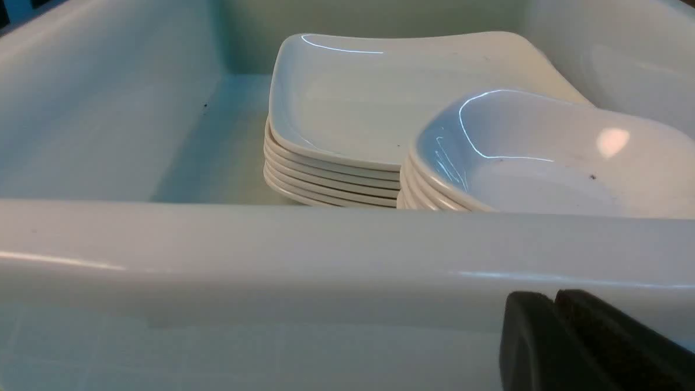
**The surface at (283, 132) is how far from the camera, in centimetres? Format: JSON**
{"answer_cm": 34.0}

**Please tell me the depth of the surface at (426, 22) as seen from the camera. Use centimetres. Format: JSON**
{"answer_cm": 54.3}

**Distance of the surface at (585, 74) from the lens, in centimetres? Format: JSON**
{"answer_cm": 40.7}

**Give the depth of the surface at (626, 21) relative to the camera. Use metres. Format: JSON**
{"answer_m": 0.353}

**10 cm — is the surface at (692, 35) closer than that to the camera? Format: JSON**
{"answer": false}

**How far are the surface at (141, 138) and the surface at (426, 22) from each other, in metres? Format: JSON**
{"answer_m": 0.316}

